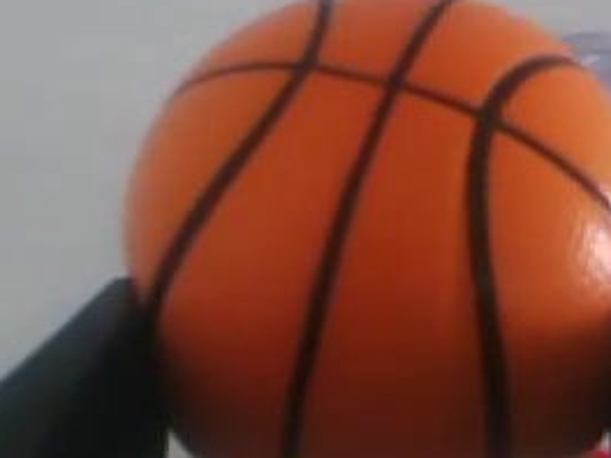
Identify whichever of the surface at (x=63, y=394) and the surface at (x=137, y=128) lies farther from the camera.
surface at (x=137, y=128)
Identify whichever of the surface at (x=19, y=1) and the surface at (x=438, y=119) lies farther from the camera.
surface at (x=19, y=1)
Identify whichever of the surface at (x=385, y=181) and the surface at (x=28, y=142) lies farther from the camera.
surface at (x=28, y=142)
distance the surface at (x=329, y=394) and the surface at (x=63, y=394)
(Unit: inches) Digits only.
0.9
does the surface at (x=329, y=394) sit further than 3 inches away from the lens
(yes/no)
Yes.
